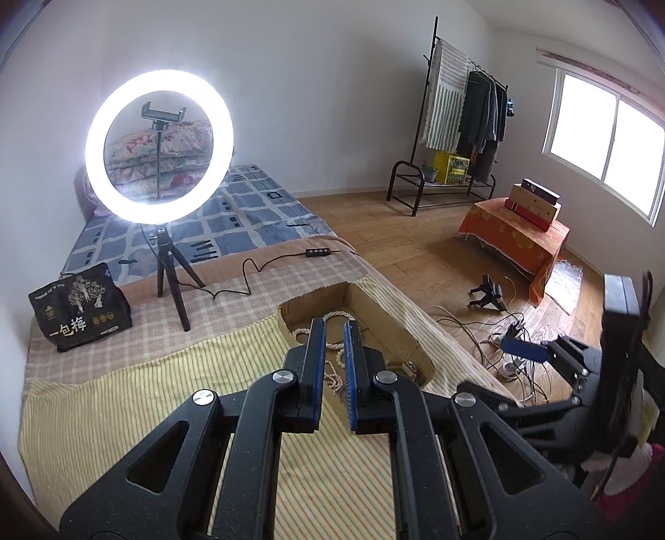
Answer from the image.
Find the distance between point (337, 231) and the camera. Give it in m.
1.54 metres.
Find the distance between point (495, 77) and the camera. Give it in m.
2.01 metres.
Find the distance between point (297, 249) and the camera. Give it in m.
0.72 metres.
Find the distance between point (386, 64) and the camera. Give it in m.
1.57 metres.
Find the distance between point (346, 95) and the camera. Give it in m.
1.60 metres.
